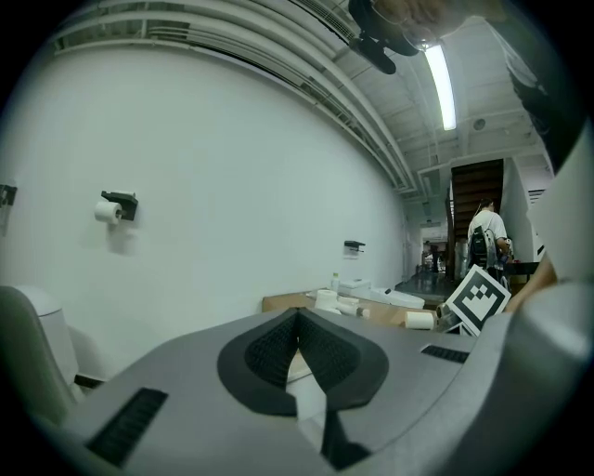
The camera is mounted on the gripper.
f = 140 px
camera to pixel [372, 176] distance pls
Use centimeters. 195.7
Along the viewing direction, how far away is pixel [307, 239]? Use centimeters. 105.2
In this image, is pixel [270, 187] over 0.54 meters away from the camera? Yes.
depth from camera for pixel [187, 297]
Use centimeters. 56.8
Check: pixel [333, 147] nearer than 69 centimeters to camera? No.
